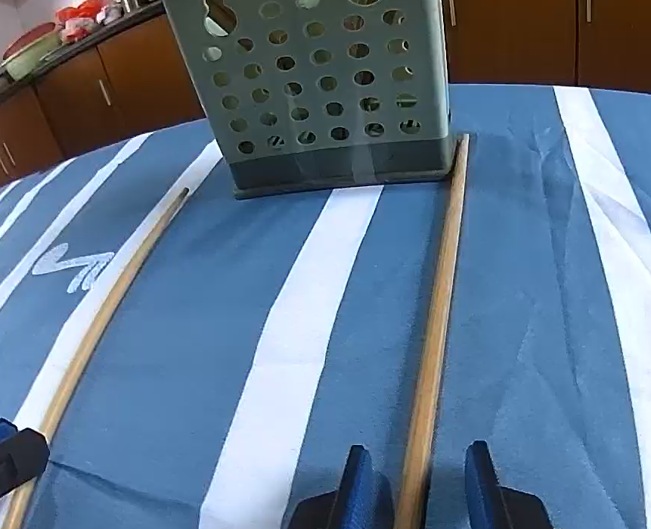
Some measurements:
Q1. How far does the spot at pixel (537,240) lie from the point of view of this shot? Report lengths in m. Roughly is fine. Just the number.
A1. 0.18

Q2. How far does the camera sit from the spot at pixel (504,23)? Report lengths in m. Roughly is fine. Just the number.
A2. 1.11

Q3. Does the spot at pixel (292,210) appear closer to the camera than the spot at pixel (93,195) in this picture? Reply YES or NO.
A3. YES

